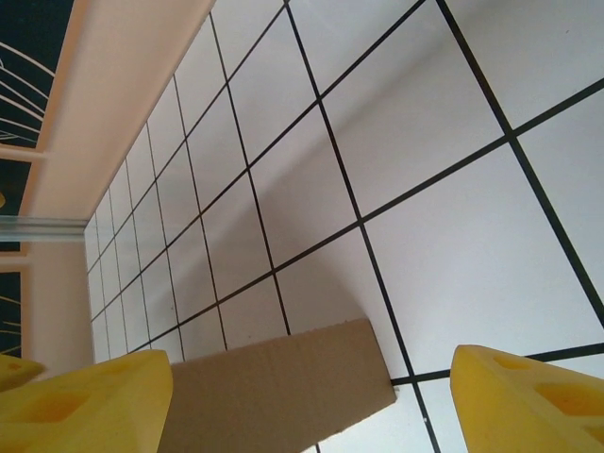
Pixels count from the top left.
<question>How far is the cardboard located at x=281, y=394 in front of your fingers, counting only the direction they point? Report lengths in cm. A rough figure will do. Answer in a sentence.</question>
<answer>Moving straight along its axis, the tool tip reaches the level of the cardboard located at x=281, y=394 after 6 cm.</answer>
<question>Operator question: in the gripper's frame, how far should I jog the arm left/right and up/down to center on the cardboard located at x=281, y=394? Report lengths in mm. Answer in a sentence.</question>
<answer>The sideways and vertical offset from the gripper's axis to the cardboard located at x=281, y=394 is 12 mm to the left and 78 mm down.</answer>
